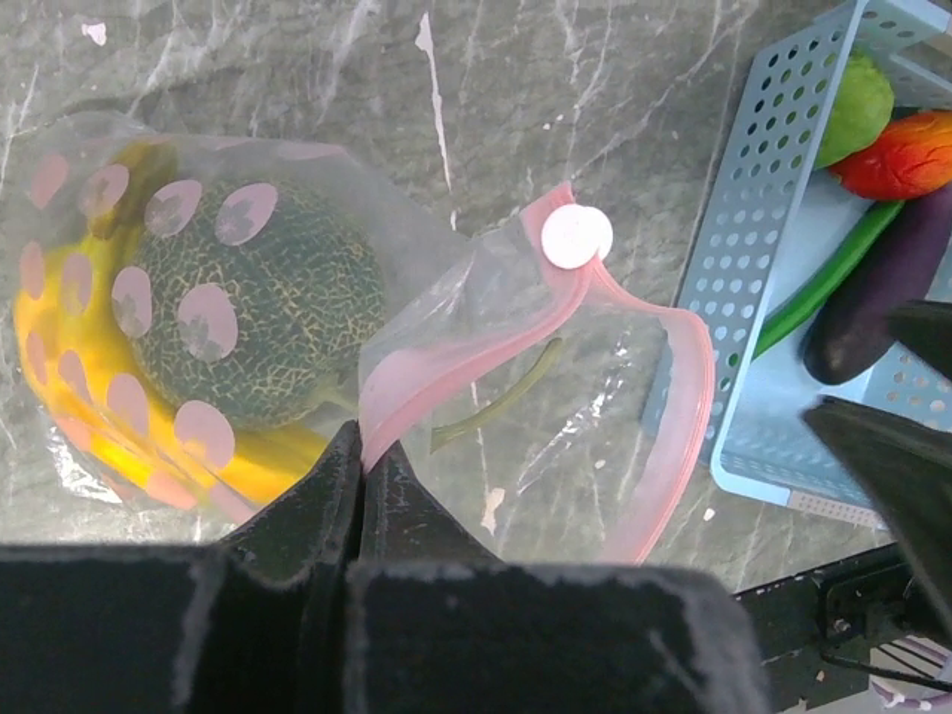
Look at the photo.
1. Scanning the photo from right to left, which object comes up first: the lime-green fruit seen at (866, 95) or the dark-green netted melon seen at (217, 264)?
the lime-green fruit
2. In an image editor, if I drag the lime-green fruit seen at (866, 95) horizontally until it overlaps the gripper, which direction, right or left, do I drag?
left
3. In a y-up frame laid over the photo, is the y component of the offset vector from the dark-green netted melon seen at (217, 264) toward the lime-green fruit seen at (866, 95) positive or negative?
positive
